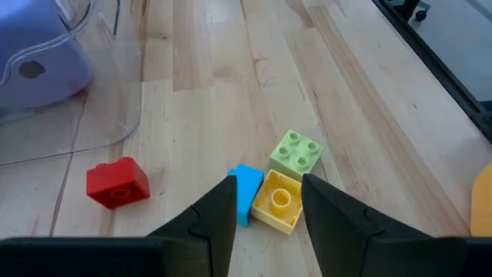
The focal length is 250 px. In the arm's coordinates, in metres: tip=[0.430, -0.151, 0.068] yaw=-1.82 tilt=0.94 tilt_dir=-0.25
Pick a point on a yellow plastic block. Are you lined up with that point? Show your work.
Yellow plastic block: pixel (277, 204)
Spot straight below the gripper: (262, 231)
Gap right in the picture ~ 0.011 m
Gap up in the picture ~ 0.015 m
Picture right, in the arm's axes = (cos(yaw), sin(yaw)) = (cos(-1.82), sin(-1.82)) = (-0.247, -0.969)
Picture up, in the arm's axes = (-sin(yaw), cos(yaw)) = (0.969, -0.247)
Move = gap right * picture right + gap up * picture up = 0.011 * (-0.247, -0.969) + 0.015 * (0.969, -0.247) = (0.012, -0.014) m
New position = tip + move = (0.430, -0.151) + (0.012, -0.014) = (0.442, -0.165) m
Distance to move = sqrt(0.012**2 + (-0.014)**2) = 0.018 m
Lined up (within 0.02 m)? 0.018 < 0.02, so yes
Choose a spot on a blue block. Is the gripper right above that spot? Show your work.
Blue block: pixel (248, 175)
Spot straight below the gripper: (262, 231)
Gap right in the picture ~ -0.011 m
Gap up in the picture ~ 0.029 m
Picture right, in the arm's axes = (cos(yaw), sin(yaw)) = (cos(-1.82), sin(-1.82)) = (-0.247, -0.969)
Picture up, in the arm's axes = (-sin(yaw), cos(yaw)) = (0.969, -0.247)
Move = gap right * picture right + gap up * picture up = -0.011 * (-0.247, -0.969) + 0.029 * (0.969, -0.247) = (0.031, 0.003) m
New position = tip + move = (0.430, -0.151) + (0.031, 0.003) = (0.461, -0.148) m
Distance to move = sqrt(0.031**2 + 0.003**2) = 0.031 m
Lined up (within 0.02 m)? 0.031 >= 0.02, so no
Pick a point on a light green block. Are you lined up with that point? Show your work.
Light green block: pixel (294, 157)
Spot straight below the gripper: (262, 231)
Gap right in the picture ~ 0.025 m
Gap up in the picture ~ 0.050 m
Picture right, in the arm's axes = (cos(yaw), sin(yaw)) = (cos(-1.82), sin(-1.82)) = (-0.247, -0.969)
Picture up, in the arm's axes = (-sin(yaw), cos(yaw)) = (0.969, -0.247)
Move = gap right * picture right + gap up * picture up = 0.025 * (-0.247, -0.969) + 0.050 * (0.969, -0.247) = (0.042, -0.037) m
New position = tip + move = (0.430, -0.151) + (0.042, -0.037) = (0.472, -0.188) m
Distance to move = sqrt(0.042**2 + (-0.037)**2) = 0.056 m
Lined up (within 0.02 m)? 0.056 >= 0.02, so no
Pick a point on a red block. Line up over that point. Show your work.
Red block: pixel (117, 179)
Spot straight below the gripper: (262, 231)
Gap right in the picture ~ -0.100 m
Gap up in the picture ~ 0.026 m
Picture right, in the arm's axes = (cos(yaw), sin(yaw)) = (cos(-1.82), sin(-1.82)) = (-0.247, -0.969)
Picture up, in the arm's axes = (-sin(yaw), cos(yaw)) = (0.969, -0.247)
Move = gap right * picture right + gap up * picture up = -0.100 * (-0.247, -0.969) + 0.026 * (0.969, -0.247) = (0.050, 0.090) m
New position = tip + move = (0.430, -0.151) + (0.050, 0.090) = (0.480, -0.061) m
Distance to move = sqrt(0.050**2 + 0.090**2) = 0.103 m
Already lined up (within 0.02 m)? 0.103 >= 0.02, so no
